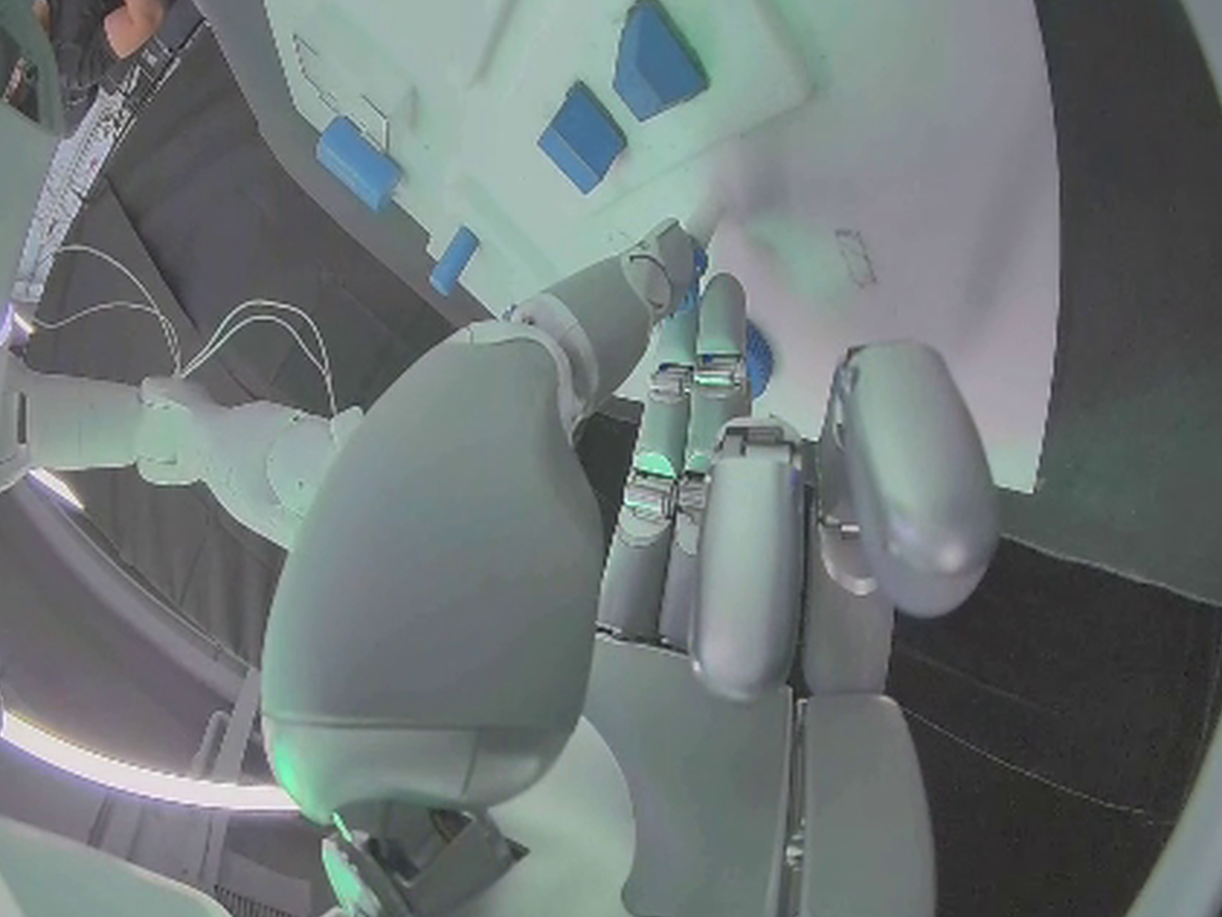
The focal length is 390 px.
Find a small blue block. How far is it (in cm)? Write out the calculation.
Location: (584, 140)
Edges: (557, 112), (609, 163)
Size in pixels = sqrt((609 - 557)**2 + (163 - 112)**2) = 73 px
Actual size ~ 2.0 cm
Distance from the camera = focal length * actual size / size in pixels = 390 * 2.0 / 73 = 10.7 cm
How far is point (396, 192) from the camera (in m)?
0.304
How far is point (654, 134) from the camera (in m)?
0.106
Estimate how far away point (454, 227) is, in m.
0.274
